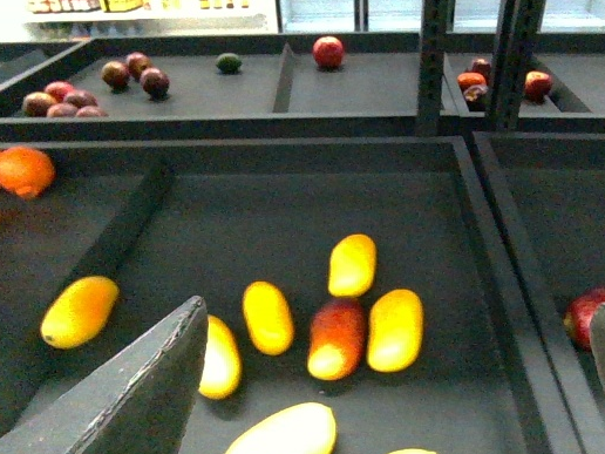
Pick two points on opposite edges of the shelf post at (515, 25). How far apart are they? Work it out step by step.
Physical size ≈ 7.0 cm
Endpoints: (499, 22), (538, 29)
Size in pixels = √((538 − 499)² + (29 − 22)²) = 40 px
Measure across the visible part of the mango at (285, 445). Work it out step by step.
Physical size ≈ 9.9 cm
Endpoints: (231, 445), (333, 445)
Size in pixels = 333 − 231 = 102 px
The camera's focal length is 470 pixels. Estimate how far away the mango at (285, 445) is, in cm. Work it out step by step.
Distance = focal length × physical size / size in pixels = 470 × 9.9 / 102 = 45.6 cm
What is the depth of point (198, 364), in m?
0.094
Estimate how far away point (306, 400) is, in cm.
53.1
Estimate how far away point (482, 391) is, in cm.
54.2
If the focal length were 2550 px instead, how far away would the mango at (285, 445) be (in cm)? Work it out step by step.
Distance = focal length × physical size / size in pixels = 2550 × 9.9 / 102 = 247.5 cm
